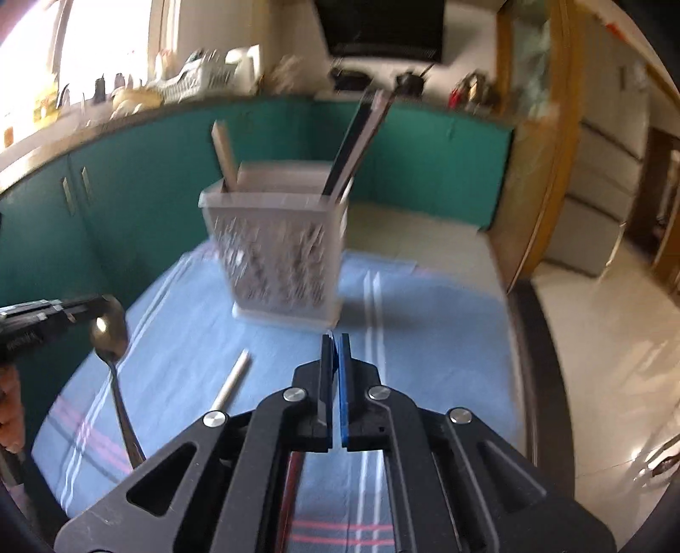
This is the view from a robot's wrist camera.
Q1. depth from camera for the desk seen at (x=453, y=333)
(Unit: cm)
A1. It's about 30.6cm away.

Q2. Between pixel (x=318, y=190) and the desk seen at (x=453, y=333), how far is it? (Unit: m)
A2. About 0.240m apart.

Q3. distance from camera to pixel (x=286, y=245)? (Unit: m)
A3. Its depth is about 0.245m.

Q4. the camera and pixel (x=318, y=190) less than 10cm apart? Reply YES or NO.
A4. NO.

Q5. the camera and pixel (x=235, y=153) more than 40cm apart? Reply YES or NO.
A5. YES.

